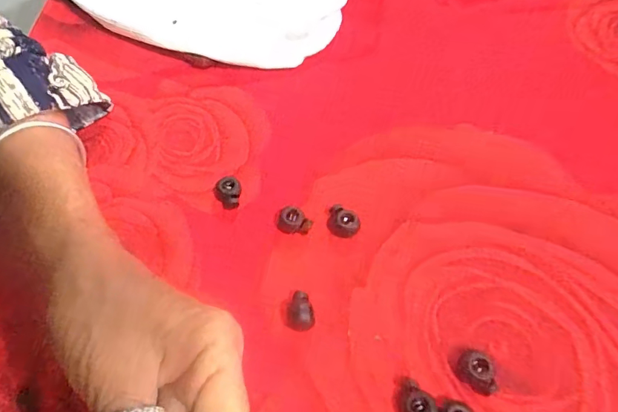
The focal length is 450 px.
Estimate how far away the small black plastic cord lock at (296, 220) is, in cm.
26.2
